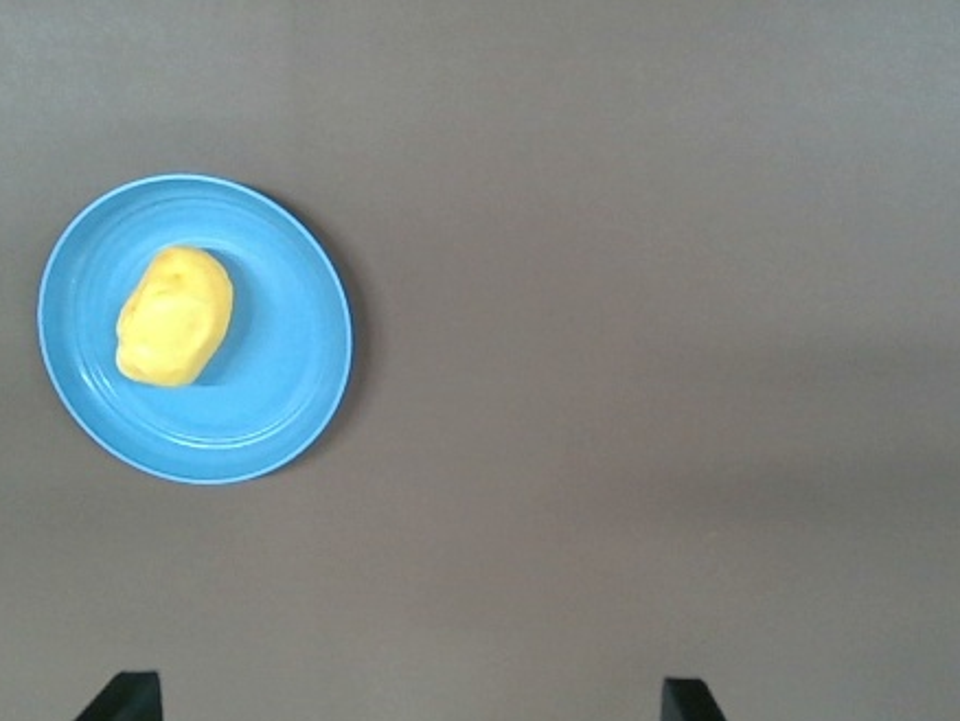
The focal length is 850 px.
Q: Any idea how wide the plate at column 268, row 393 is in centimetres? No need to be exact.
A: 20 centimetres
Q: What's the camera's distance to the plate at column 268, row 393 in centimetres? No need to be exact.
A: 56 centimetres
